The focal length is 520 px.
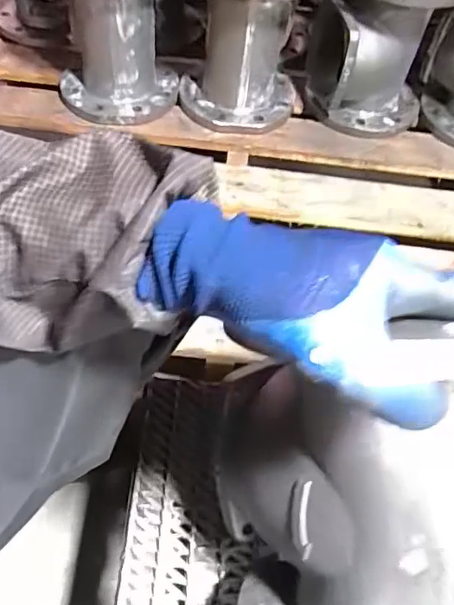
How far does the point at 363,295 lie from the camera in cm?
22.7

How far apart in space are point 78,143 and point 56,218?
0.041 meters

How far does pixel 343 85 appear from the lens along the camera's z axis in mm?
874

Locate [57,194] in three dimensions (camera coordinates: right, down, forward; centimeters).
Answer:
(-8.4, -5.3, 25.3)

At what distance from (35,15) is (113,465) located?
0.870m

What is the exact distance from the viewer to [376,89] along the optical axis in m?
0.903

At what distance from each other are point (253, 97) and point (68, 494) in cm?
70.7

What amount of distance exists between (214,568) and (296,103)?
2.673 feet

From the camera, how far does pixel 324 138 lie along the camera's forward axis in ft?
3.028

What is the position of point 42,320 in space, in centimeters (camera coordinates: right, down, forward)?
(-10.4, 1.0, 28.7)

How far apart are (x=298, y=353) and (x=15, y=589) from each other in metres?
0.583

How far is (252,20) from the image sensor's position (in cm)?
80.8

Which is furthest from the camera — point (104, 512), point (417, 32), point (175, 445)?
point (417, 32)

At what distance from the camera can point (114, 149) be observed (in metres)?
0.261

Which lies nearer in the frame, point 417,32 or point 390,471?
point 390,471

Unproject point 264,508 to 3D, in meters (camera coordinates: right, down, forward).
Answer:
(0.025, 0.142, 0.361)

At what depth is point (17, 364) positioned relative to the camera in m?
0.307

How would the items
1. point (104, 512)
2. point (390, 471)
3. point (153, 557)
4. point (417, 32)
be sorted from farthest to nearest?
point (417, 32)
point (104, 512)
point (153, 557)
point (390, 471)

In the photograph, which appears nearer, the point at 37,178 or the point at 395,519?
the point at 37,178

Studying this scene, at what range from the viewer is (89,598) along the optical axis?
604 mm

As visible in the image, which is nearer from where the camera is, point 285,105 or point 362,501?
point 362,501

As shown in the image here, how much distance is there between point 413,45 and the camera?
834mm

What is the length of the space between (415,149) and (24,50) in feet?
2.531
